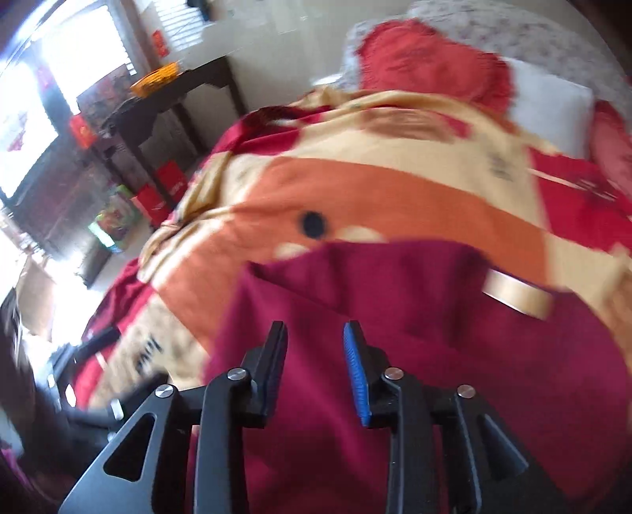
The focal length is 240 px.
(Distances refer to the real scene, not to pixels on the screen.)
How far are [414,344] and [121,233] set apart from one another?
6.626 feet

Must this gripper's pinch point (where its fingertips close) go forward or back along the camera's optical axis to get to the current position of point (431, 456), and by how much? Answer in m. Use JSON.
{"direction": "back", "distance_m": 0.088}

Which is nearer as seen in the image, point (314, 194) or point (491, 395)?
point (491, 395)

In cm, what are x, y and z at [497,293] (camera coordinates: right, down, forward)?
(12.6, 1.9, 13.4)

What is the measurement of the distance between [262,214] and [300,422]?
0.205m

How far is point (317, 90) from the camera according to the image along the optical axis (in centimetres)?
38.2

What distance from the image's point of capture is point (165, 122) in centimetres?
157.2

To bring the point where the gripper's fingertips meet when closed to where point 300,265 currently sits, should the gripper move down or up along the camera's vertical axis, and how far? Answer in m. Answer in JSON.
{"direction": "up", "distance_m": 0.037}

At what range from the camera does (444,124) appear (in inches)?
9.24

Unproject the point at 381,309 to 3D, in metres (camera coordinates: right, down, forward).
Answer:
(0.047, 0.032, 0.169)

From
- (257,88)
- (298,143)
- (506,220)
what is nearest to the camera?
(506,220)

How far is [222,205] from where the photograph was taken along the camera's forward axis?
300 millimetres

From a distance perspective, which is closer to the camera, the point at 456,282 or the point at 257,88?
the point at 456,282

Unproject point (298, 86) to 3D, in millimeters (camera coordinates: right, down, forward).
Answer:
(-107, -1028, 1115)

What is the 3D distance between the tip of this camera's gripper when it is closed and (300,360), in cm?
4.0

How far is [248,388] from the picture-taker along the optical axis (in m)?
0.073

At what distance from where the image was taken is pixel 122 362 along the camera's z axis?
202 mm

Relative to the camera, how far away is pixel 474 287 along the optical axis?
5.68 inches

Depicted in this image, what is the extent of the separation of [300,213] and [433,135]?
0.584 ft

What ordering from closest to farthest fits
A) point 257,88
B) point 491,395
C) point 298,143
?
point 491,395, point 298,143, point 257,88

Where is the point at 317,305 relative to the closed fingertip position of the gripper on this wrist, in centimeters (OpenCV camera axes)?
(-0.1, -0.6, 5.7)

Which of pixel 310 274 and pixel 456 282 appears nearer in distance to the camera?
pixel 456 282

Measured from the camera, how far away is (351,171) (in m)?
0.234

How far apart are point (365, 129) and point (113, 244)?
1.905m

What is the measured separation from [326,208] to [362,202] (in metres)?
0.034

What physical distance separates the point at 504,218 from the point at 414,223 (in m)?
0.086

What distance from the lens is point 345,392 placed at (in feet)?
0.457
